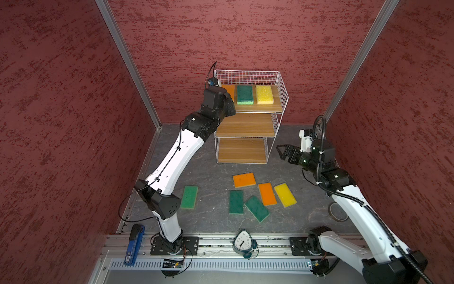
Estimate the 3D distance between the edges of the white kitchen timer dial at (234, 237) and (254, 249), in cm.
9.9
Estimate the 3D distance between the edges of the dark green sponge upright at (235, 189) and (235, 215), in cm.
12.5
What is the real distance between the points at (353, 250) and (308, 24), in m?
0.90
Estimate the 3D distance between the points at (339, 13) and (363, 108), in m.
0.46
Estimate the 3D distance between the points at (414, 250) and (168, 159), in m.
0.62
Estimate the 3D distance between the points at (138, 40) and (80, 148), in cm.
56.6
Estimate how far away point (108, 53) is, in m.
0.77
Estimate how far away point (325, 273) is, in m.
0.69
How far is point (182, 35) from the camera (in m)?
0.81
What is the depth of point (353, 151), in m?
0.95
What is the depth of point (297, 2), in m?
0.71
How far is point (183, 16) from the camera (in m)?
0.75
